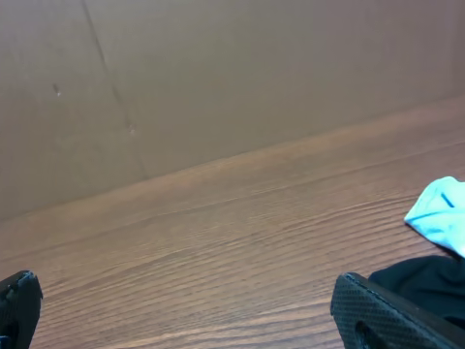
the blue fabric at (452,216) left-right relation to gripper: Right.
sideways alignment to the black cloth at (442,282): 21.5 cm to the right.
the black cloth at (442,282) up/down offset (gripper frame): 12.2 cm down.
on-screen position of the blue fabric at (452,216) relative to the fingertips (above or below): Above.
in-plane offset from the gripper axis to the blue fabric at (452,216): 26.6 cm to the right, 9.8 cm down.
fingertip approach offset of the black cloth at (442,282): 13.0 cm.
